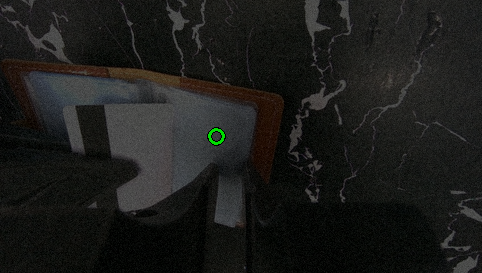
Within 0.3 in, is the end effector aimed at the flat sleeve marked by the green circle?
No.
